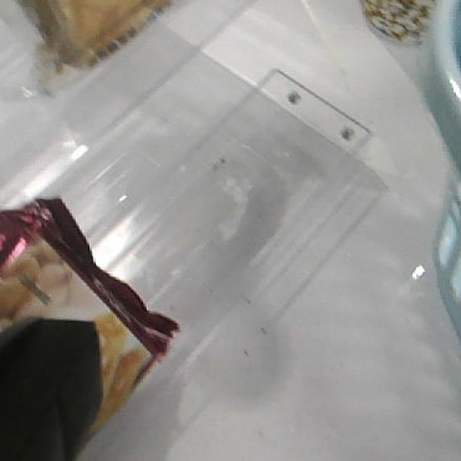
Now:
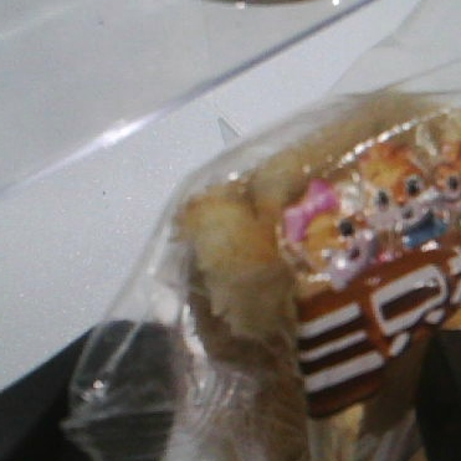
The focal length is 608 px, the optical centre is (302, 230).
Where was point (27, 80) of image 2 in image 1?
out of view
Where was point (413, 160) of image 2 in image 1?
out of view
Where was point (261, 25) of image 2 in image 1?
out of view
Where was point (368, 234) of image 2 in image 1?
out of view
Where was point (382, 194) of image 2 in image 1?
out of view
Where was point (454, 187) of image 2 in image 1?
out of view
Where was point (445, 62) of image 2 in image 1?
out of view
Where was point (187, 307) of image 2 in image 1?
out of view
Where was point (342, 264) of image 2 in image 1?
out of view
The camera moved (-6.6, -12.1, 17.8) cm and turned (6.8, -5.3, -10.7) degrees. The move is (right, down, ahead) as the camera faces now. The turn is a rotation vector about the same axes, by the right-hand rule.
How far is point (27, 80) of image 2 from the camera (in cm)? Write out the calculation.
Same point in image 1: out of view, so can't triangulate
Estimated depth ≈ 37.0 cm
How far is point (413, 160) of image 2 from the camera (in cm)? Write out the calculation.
Same point in image 1: out of view, so can't triangulate
Estimated depth ≈ 10.3 cm
